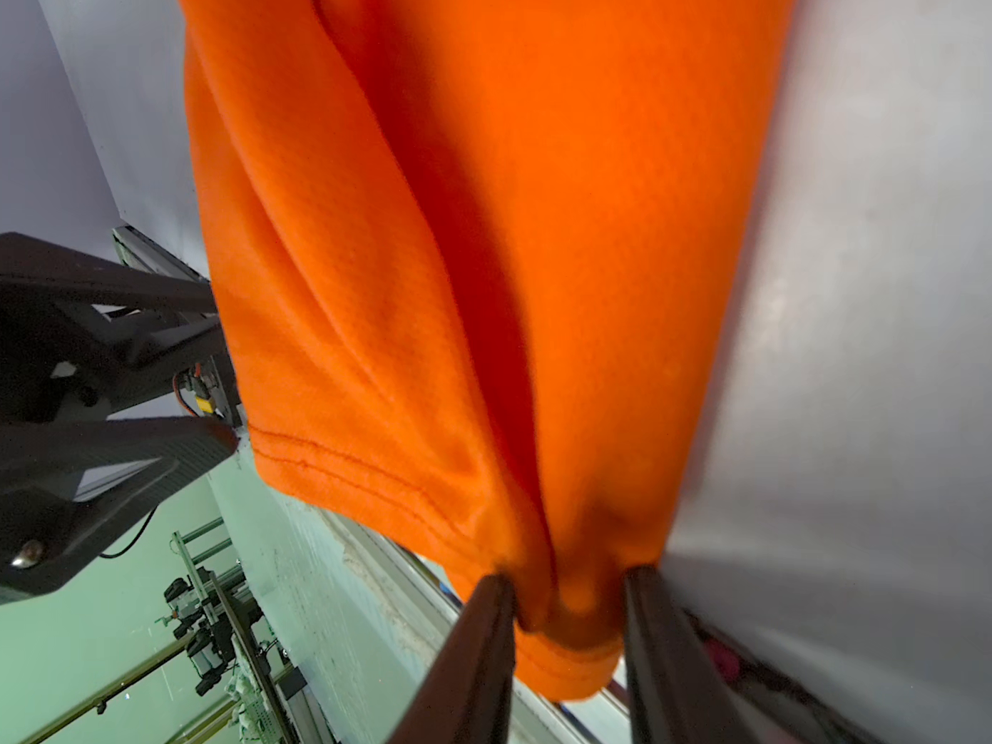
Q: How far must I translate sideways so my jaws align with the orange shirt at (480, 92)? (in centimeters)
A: left 1.2 centimeters
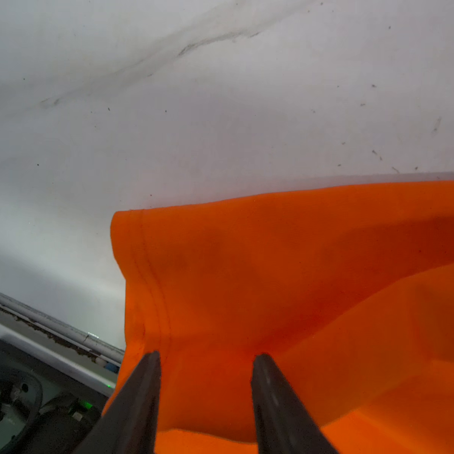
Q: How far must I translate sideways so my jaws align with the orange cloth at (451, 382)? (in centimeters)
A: right 11.2 centimeters
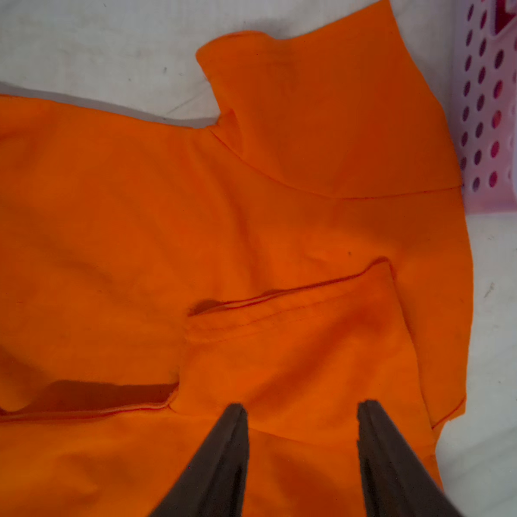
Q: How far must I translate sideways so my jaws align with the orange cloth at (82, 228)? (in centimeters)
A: left 14.7 centimeters
